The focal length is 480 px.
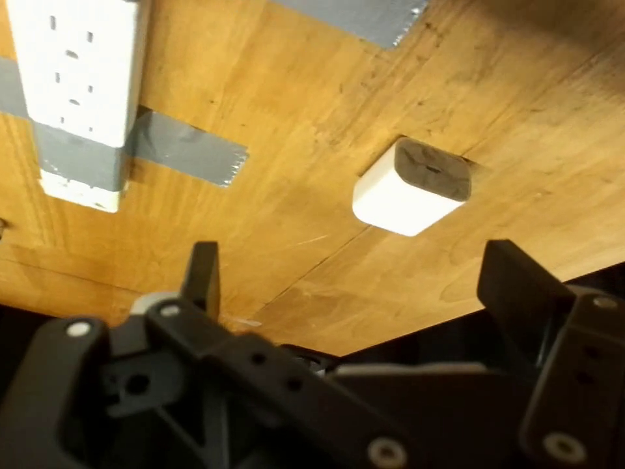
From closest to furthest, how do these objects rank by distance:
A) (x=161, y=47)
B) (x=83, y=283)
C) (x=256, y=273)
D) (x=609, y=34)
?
(x=609, y=34) → (x=161, y=47) → (x=256, y=273) → (x=83, y=283)

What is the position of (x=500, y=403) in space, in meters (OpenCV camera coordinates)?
(0.033, 0.030, 0.086)

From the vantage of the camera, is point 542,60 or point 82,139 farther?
point 82,139

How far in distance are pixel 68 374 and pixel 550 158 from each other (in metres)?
0.231

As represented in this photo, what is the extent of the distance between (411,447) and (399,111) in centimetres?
18.2

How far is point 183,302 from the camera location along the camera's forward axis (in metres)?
0.110

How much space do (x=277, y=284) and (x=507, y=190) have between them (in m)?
0.233

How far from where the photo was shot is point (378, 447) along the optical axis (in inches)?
2.65

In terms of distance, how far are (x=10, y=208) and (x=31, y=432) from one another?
36.8 centimetres

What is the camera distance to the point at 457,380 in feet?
0.302

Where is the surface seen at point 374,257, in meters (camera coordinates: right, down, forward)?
(0.046, 0.017, 0.364)

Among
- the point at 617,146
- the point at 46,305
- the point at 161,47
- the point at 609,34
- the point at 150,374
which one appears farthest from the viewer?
the point at 46,305

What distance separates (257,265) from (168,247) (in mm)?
78

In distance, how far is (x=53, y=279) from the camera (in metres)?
0.529

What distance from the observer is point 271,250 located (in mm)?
378

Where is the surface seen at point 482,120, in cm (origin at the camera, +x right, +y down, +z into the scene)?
(7.7, -5.2, 22.4)

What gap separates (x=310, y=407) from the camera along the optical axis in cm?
7.4

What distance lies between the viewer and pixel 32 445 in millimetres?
69

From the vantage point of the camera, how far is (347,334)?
555 mm

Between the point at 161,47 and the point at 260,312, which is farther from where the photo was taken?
the point at 260,312

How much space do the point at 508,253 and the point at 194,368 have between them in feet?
0.327

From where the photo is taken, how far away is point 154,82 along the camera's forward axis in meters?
0.226

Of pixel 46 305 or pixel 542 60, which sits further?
pixel 46 305
